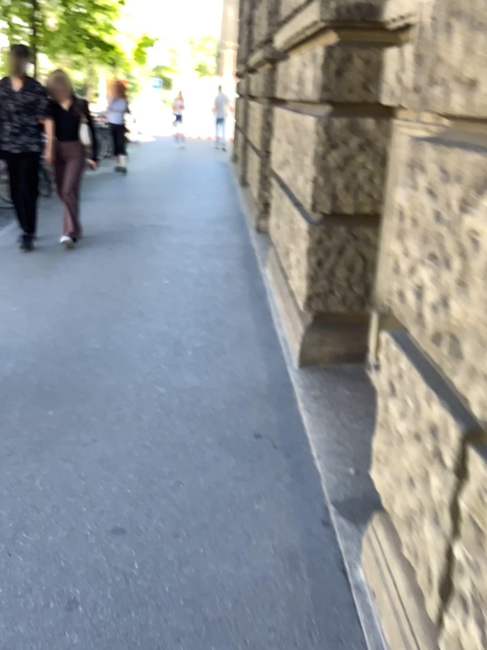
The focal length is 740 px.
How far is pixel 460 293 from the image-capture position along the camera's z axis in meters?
1.45

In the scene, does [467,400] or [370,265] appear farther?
[370,265]

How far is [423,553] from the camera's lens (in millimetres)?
1658

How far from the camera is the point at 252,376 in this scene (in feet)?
12.3

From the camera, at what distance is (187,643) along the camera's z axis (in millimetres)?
1936

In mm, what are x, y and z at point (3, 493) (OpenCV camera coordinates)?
(-844, 594, 2595)

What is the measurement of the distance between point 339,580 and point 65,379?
1.90m

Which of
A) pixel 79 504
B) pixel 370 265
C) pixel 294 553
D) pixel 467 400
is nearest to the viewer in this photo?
pixel 467 400

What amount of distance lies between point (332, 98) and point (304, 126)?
37.9 inches

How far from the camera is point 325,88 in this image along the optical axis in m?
3.52

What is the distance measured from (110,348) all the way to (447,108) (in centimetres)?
286

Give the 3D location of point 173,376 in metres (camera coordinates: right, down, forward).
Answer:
(-0.35, 0.26, 3.73)

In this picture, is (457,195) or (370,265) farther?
(370,265)

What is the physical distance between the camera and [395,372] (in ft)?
6.28

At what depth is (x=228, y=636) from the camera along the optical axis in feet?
6.46

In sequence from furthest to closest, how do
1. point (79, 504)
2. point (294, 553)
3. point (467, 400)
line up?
point (79, 504), point (294, 553), point (467, 400)

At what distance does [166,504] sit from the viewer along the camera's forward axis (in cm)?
258

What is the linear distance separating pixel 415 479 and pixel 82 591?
103 cm

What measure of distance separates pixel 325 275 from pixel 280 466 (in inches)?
47.9

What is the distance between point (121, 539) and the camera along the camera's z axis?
237 cm

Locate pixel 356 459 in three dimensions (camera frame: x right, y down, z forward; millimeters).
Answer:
(437, 518, 2903)

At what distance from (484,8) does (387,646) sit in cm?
147
